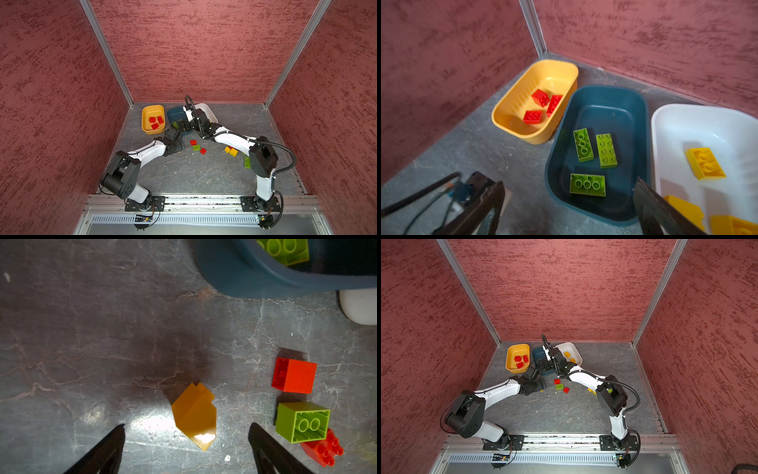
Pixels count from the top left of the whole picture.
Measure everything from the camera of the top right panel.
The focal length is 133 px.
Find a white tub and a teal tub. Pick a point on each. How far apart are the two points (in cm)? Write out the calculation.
White tub: at (686, 126), depth ≈ 27.6 cm
Teal tub: at (605, 109), depth ≈ 34.8 cm
Difference in the image plane ≈ 15.3 cm
Depth difference = 34.8 - 27.6 = 7.2 cm
Straight-line distance = sqrt(difference in the image plane^2 + depth difference^2) = sqrt(15.3^2 + 7.2^2) = 16.9 cm
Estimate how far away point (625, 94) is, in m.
0.305
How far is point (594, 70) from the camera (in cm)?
45.2
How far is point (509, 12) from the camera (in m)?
0.469
